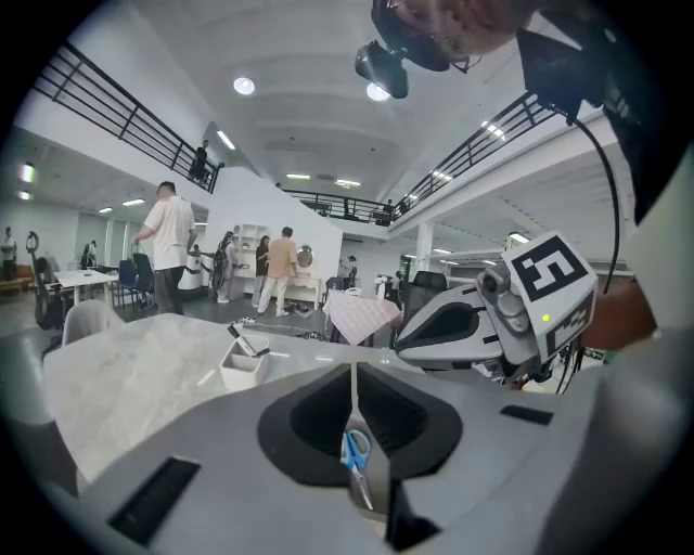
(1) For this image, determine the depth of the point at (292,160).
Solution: 542.1 centimeters
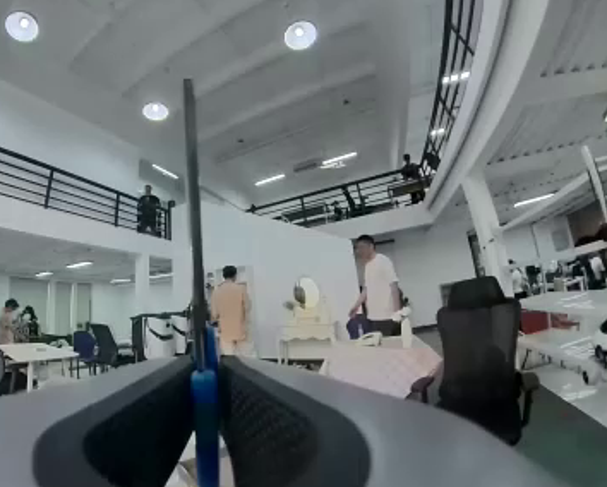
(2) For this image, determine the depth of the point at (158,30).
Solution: 302.0 centimeters
